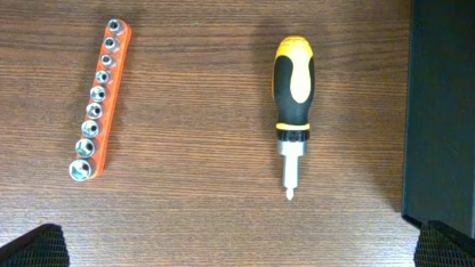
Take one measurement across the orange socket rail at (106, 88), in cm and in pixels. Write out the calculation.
True span ≈ 12.0 cm
Edges: (82, 181), (124, 22)
Span in the image = √((124 - 82)² + (181 - 22)²) = 164 px
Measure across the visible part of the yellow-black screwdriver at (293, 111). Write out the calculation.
True span ≈ 11.3 cm
Edges: (293, 37), (293, 191)
Span in the image = 191 - 37 = 154 px
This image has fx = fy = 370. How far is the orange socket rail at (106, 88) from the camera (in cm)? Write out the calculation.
Depth = focal length · true span / span in the image = 370 · 12.0 / 164 = 27.1 cm
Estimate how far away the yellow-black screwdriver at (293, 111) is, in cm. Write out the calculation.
Depth = focal length · true span / span in the image = 370 · 11.3 / 154 = 27.1 cm
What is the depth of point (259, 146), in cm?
28.7
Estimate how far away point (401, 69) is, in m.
0.290
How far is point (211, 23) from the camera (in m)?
0.287
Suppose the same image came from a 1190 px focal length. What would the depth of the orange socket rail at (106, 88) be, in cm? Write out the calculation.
Depth = focal length · true span / span in the image = 1190 · 12.0 / 164 = 87.1 cm
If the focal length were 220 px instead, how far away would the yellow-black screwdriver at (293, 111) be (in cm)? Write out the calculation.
Depth = focal length · true span / span in the image = 220 · 11.3 / 154 = 16.1 cm
